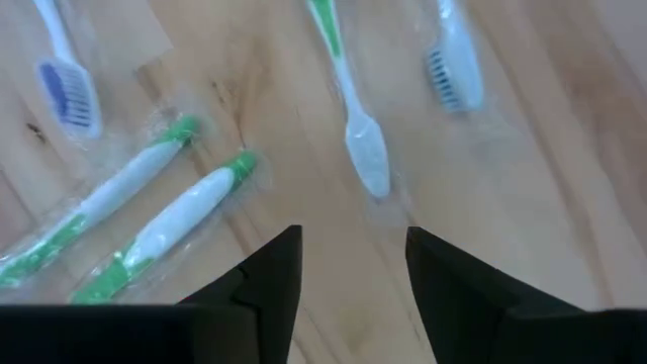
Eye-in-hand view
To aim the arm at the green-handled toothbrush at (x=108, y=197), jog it 10.2 cm left and 0.2 cm up.
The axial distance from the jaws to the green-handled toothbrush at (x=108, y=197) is 3.1 cm.
